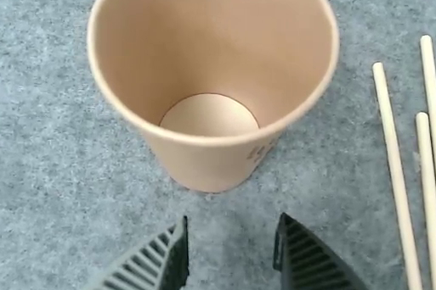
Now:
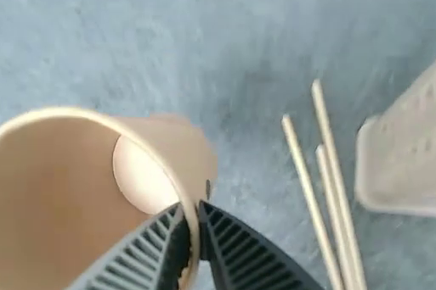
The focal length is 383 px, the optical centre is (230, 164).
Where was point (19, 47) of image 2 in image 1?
out of view
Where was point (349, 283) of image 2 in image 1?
out of view
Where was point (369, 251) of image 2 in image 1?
out of view
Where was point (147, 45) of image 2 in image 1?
out of view
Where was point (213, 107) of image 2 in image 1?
hidden
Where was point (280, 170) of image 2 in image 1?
[357, 129]
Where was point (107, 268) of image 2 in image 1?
on the gripper
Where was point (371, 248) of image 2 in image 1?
out of view
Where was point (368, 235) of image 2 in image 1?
out of view
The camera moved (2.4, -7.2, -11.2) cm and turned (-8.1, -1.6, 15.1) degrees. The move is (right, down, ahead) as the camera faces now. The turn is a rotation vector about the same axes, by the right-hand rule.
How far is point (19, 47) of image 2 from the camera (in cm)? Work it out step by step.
In image 1: out of view, so can't triangulate
Estimated depth ~ 34.6 cm
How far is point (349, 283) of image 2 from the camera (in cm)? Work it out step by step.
In image 1: out of view, so can't triangulate
Estimated depth ~ 29.6 cm
